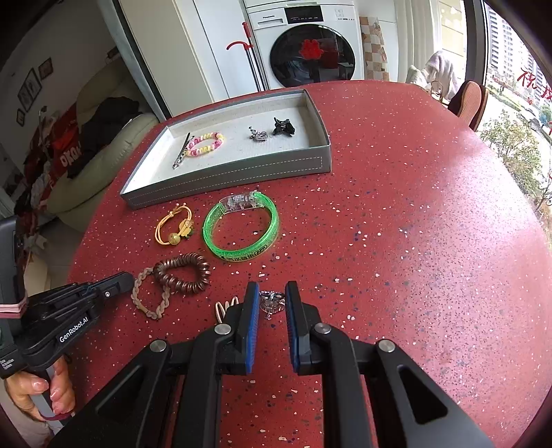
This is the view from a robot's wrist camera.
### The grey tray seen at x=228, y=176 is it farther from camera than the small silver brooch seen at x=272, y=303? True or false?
True

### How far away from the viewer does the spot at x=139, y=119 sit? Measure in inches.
34.4 inches

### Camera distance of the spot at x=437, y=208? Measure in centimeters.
16.9 centimeters

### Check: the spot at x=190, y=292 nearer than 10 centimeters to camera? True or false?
False

